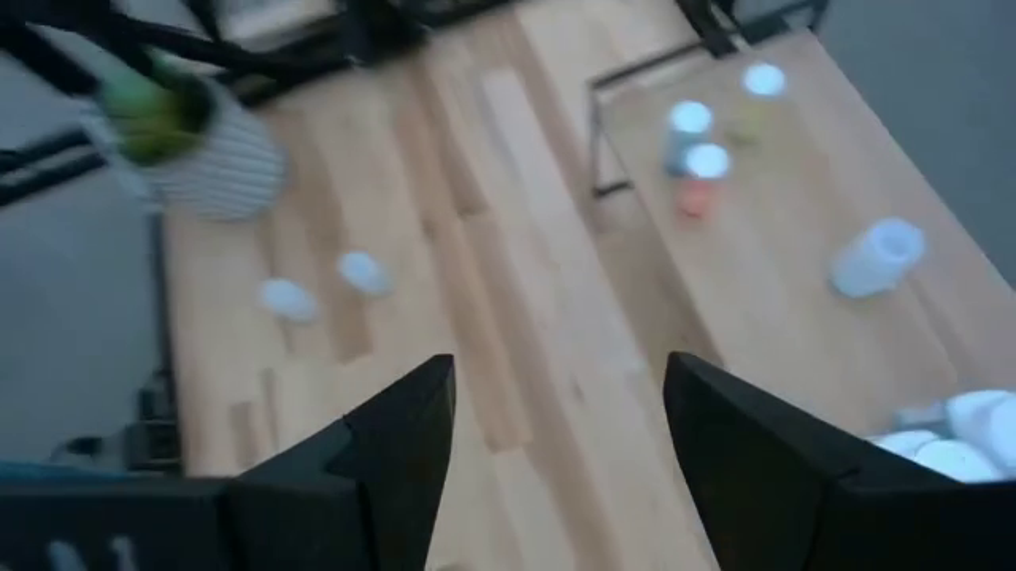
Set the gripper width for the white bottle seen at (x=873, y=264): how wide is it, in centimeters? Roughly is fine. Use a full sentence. From the image, the width of the white bottle seen at (x=873, y=264) is estimated at 4 centimetres.
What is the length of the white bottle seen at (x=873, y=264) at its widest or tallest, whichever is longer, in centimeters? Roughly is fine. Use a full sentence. Tip to tip, the white bottle seen at (x=873, y=264) measures about 6 centimetres.
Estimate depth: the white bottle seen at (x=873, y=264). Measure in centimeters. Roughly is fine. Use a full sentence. The camera sees the white bottle seen at (x=873, y=264) at a depth of 32 centimetres.
